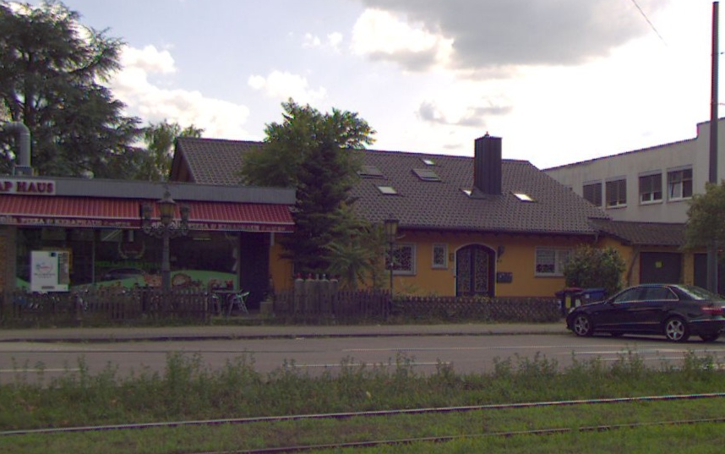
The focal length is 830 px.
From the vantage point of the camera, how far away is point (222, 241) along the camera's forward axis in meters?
35.2

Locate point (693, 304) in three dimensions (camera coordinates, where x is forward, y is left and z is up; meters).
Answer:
(20.10, -8.17, -1.85)

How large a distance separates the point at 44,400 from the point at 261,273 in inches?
810

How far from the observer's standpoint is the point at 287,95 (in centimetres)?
2992

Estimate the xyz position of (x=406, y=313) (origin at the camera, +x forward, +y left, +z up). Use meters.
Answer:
(25.62, -1.37, -2.57)

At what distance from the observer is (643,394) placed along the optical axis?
974cm

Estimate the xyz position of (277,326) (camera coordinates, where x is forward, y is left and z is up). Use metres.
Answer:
(21.46, 2.16, -2.47)

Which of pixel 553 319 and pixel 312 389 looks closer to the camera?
pixel 312 389

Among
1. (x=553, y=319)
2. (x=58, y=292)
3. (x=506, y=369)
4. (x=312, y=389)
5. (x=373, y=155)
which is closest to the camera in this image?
(x=312, y=389)

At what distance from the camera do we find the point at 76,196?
86.5 feet

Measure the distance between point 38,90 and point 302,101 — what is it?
2692 cm

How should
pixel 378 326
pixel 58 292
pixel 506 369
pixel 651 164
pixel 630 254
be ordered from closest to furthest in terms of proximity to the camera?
1. pixel 506 369
2. pixel 378 326
3. pixel 58 292
4. pixel 630 254
5. pixel 651 164

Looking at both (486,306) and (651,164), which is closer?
(486,306)

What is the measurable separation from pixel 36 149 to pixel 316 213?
1086 inches

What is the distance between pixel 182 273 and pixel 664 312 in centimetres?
1565

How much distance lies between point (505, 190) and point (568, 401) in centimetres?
2987

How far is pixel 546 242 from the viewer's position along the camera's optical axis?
3667 cm

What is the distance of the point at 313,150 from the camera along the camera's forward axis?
94.6ft

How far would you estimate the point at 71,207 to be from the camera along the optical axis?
25.6 meters

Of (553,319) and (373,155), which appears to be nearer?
(553,319)

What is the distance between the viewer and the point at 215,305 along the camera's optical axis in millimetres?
25175

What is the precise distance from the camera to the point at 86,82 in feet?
192

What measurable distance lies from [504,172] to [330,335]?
24167 mm
